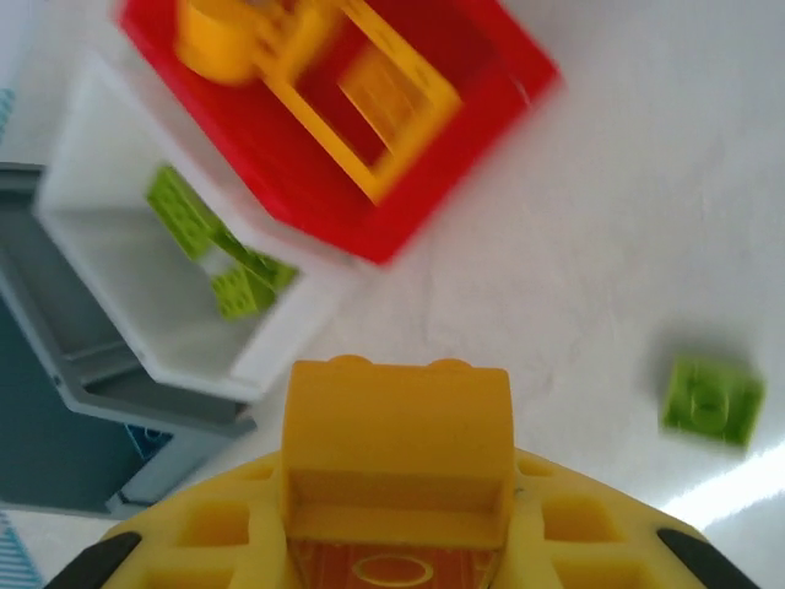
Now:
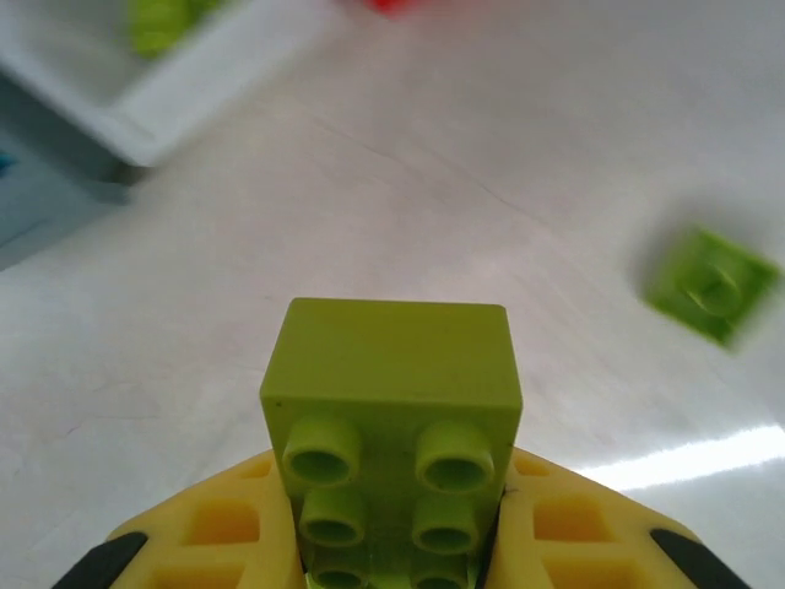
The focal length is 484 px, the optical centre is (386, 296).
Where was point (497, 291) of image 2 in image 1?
[549, 426]
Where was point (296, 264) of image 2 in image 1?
hidden
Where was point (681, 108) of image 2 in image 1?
[637, 257]
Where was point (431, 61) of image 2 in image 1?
[435, 269]
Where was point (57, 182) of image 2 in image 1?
[207, 439]
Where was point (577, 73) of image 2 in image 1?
[546, 251]
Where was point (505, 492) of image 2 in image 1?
on the gripper
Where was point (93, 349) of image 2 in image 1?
hidden
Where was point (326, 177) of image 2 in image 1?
hidden
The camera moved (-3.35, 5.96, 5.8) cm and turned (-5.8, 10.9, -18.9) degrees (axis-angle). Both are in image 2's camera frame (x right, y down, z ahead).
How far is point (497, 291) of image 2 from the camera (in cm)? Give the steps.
Same point in image 1: (549, 426)
Lens distortion: small
Corrected for the turn = (549, 426) rotated by (5.8, -10.9, 18.9) degrees = (411, 400)
Disparity in y = 400 - 291 = 109 px
Pixels from centre = 400 - 296 = 104 px
Depth = (focal length * move down - pixels from centre * move ahead) / disparity = (484 * 5.96 - 104 * 5.8) / 109 = (2884.64 - 603.2) / 109 = 2281.44 / 109 = 20.9 cm
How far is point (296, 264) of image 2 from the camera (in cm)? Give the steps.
Same point in image 1: hidden, so can't triangulate
Depth by eye ≈ 24.0 cm
